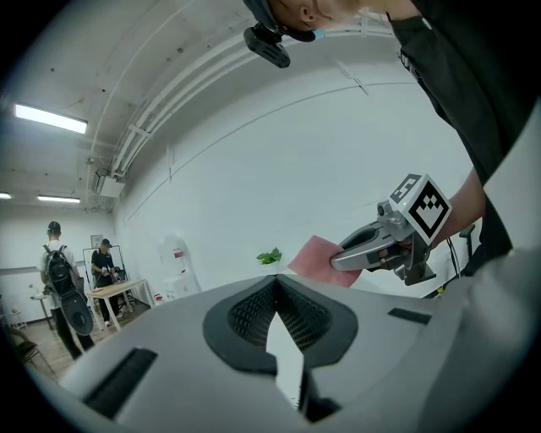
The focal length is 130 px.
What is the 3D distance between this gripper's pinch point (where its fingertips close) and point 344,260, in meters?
0.117

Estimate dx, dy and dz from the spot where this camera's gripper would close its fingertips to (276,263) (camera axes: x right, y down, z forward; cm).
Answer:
(2.7, 35.2, 91.2)

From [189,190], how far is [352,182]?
1661mm

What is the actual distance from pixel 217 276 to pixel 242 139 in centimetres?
143.2

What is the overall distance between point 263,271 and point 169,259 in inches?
42.19

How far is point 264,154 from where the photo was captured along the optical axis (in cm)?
108.5

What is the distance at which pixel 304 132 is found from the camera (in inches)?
38.77

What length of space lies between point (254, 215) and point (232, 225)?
245mm

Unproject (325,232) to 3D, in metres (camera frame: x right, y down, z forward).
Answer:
(0.399, 0.139, 0.927)

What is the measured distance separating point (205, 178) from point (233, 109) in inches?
35.23

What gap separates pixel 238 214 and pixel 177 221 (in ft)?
3.061

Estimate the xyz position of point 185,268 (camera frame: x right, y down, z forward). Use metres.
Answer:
(-1.044, 0.645, 1.292)

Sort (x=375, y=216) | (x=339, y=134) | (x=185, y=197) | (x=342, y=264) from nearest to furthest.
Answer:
(x=342, y=264), (x=375, y=216), (x=339, y=134), (x=185, y=197)

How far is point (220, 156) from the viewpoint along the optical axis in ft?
4.033

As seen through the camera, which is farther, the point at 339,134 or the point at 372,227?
the point at 339,134

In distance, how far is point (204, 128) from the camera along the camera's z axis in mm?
1335

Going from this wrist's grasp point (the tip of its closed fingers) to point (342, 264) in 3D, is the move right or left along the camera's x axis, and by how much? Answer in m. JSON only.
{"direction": "right", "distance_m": 0.099}

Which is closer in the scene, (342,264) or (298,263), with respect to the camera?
(342,264)

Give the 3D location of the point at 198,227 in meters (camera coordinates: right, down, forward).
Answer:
(-0.818, 0.135, 1.285)

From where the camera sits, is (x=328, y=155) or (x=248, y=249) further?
(x=248, y=249)

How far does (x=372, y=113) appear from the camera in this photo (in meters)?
0.802

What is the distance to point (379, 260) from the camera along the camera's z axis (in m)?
0.140

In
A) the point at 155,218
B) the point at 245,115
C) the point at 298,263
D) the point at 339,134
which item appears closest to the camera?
the point at 298,263

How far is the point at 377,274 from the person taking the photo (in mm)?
790

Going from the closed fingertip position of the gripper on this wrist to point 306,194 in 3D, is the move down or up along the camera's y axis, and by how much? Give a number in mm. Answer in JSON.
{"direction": "up", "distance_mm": 210}

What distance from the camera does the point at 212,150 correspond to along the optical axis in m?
1.266

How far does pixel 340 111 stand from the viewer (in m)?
0.890
